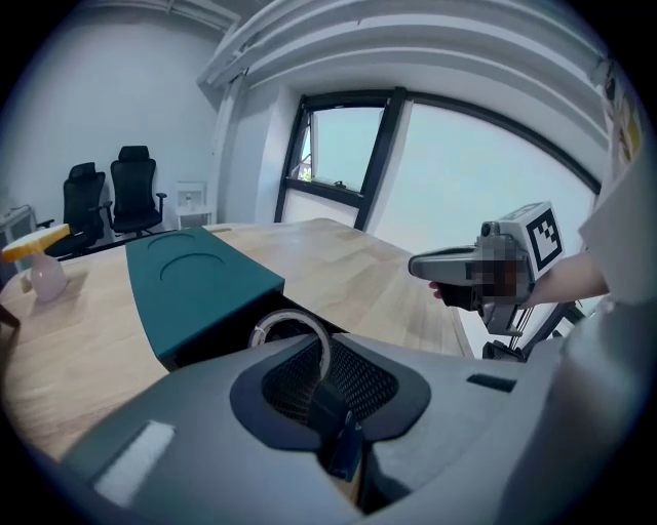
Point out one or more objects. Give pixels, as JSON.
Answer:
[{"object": "small silvery ring", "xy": [287, 316]}]

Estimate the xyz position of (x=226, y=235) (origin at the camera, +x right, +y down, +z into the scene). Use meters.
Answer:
(-0.302, -0.075, 0.415)

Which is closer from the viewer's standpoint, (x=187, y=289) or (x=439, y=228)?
(x=187, y=289)

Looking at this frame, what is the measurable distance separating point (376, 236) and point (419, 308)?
938 mm

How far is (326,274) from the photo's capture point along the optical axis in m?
0.361

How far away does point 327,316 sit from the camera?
0.243m

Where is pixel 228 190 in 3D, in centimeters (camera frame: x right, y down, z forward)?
(-126.6, -90.1, 169.7)

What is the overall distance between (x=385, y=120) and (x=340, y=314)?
127.5 cm

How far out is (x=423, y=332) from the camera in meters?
0.250

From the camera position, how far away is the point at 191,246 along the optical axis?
197 millimetres

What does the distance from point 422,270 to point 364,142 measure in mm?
1440

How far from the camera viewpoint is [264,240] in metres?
0.445

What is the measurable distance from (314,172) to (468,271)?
72.37 inches

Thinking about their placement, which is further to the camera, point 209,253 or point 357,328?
point 357,328

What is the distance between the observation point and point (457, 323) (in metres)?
0.293

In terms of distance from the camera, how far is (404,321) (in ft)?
0.886

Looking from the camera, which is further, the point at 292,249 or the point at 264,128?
the point at 264,128

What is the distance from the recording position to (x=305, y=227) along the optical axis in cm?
67.7
